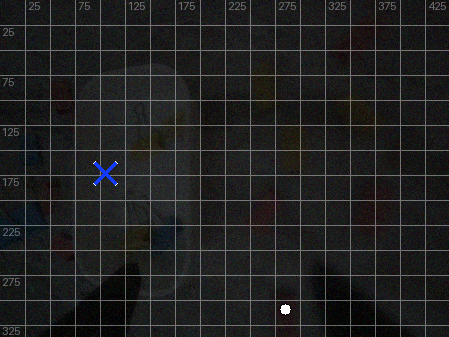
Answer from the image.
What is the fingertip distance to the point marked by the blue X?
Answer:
26 centimeters.
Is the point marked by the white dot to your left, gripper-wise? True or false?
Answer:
False.
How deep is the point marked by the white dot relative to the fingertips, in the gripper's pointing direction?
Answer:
7 centimeters.
